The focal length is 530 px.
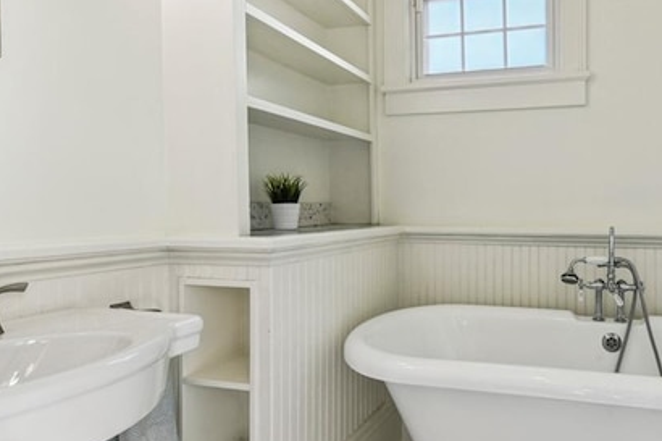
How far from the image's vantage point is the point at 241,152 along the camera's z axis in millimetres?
1557

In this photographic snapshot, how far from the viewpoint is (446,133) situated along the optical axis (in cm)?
233

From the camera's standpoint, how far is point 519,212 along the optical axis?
220 cm

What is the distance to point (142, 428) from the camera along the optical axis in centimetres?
138

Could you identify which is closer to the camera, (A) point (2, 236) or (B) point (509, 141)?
(A) point (2, 236)

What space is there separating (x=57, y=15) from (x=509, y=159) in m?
1.66

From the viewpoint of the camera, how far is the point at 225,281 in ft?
4.99

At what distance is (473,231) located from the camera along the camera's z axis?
221cm

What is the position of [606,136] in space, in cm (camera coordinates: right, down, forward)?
(112, -34, 206)

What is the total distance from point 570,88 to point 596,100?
117 mm

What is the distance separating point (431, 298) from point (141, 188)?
1294mm

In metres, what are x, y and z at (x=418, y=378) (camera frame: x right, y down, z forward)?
(0.23, 0.40, 1.33)

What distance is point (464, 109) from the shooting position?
2.29m

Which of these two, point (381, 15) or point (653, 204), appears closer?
point (653, 204)

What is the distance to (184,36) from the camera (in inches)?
63.9

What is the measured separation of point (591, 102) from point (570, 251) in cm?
61

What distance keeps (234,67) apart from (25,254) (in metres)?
0.71

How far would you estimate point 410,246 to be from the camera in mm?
2359

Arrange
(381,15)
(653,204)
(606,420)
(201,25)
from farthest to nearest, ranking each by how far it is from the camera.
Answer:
(381,15) > (653,204) > (201,25) > (606,420)

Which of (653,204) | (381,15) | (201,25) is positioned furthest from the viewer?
(381,15)

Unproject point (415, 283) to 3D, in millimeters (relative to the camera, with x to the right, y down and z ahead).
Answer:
(384, 282, 2347)

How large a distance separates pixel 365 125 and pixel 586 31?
1.01 metres

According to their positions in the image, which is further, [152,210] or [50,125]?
[152,210]
